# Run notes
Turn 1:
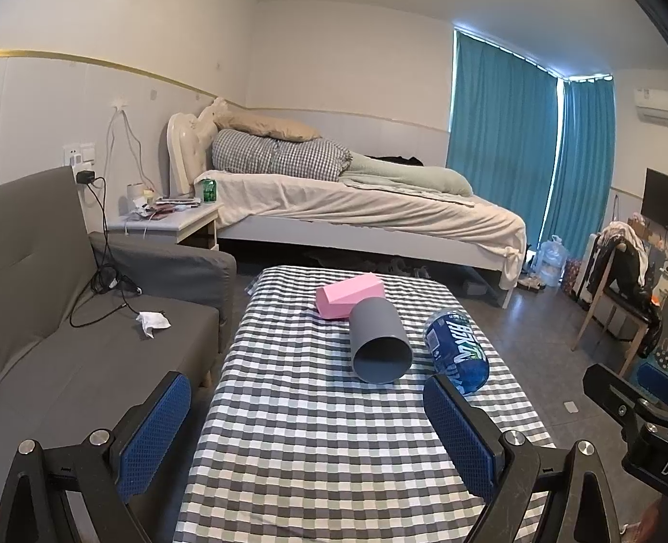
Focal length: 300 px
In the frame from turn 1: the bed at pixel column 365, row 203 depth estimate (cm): 151.3
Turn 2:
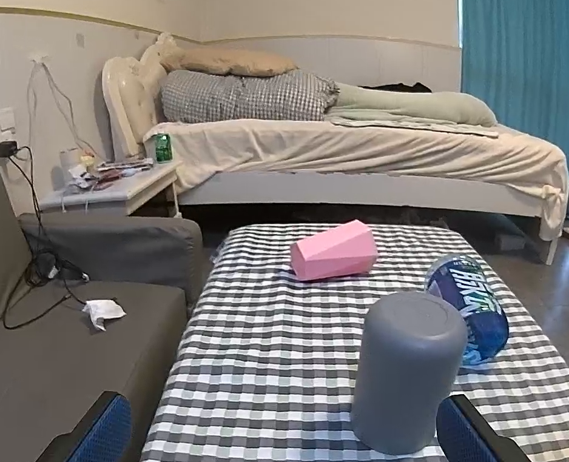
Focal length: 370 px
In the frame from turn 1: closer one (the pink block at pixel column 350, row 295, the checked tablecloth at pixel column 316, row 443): checked tablecloth
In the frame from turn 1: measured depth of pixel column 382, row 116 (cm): 268.5
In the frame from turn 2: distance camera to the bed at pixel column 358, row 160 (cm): 152.0
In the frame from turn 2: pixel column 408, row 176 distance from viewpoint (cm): 150.4
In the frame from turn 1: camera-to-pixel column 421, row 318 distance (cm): 48.8
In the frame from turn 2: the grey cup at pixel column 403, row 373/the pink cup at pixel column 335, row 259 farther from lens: pink cup
